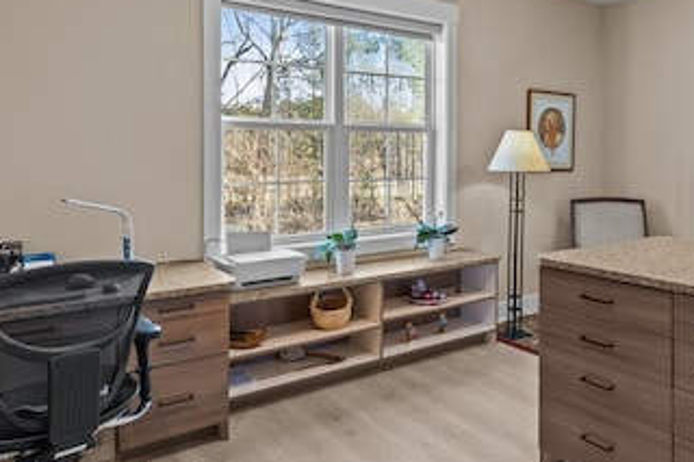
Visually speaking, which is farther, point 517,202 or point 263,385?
point 517,202

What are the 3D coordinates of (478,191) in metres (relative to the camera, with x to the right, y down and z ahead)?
(0.97, -0.29, 4.18)

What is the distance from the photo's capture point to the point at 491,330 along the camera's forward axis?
392 cm

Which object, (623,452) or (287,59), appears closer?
(623,452)

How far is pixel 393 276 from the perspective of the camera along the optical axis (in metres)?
3.45

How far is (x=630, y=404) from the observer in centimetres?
197

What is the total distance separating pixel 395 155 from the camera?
397 cm

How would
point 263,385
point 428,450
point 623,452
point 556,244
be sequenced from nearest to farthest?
point 623,452 < point 428,450 < point 263,385 < point 556,244

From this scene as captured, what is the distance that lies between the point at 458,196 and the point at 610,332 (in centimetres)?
218

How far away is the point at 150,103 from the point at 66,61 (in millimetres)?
383

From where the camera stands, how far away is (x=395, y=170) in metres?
3.98

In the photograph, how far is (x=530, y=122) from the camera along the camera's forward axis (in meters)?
4.31

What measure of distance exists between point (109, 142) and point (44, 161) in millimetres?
266

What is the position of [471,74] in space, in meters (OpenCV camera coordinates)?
(0.90, -1.13, 4.03)

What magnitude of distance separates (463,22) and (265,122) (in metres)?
1.58

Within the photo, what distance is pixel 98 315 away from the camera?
2101mm

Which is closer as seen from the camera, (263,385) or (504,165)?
(263,385)

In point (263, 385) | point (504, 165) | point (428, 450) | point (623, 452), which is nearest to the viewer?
point (623, 452)

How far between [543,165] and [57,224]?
107 inches

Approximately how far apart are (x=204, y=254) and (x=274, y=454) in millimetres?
1106

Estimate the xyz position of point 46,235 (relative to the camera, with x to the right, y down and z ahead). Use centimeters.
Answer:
(-129, -1, 302)

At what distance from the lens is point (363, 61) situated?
12.3 ft

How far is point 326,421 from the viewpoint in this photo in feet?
9.97
